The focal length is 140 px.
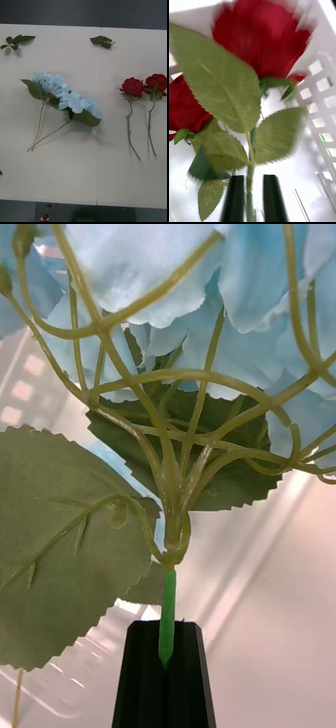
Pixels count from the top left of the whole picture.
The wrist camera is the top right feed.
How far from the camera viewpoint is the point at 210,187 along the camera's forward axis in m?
0.181

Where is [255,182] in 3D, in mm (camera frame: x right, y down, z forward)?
(6, 105, 199)

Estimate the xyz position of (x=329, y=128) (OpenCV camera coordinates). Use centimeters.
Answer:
(11.6, 2.5, 19.9)

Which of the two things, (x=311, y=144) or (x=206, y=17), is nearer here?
(x=206, y=17)

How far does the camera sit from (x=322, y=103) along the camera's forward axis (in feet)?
0.640

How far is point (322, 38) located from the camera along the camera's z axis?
0.526 ft

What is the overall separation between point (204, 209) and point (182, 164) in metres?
0.066

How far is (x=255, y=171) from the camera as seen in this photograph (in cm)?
20.2

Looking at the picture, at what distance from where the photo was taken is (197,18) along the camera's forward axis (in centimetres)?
11.7

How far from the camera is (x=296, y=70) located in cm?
21.6

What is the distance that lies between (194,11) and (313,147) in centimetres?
23.8

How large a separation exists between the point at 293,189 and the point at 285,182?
1.8cm

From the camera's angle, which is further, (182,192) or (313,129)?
(313,129)

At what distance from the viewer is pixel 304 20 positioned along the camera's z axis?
170 mm

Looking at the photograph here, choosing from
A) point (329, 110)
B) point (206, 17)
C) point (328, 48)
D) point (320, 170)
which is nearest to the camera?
point (206, 17)

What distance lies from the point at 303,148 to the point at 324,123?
0.054m

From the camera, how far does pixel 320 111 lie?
0.204 meters
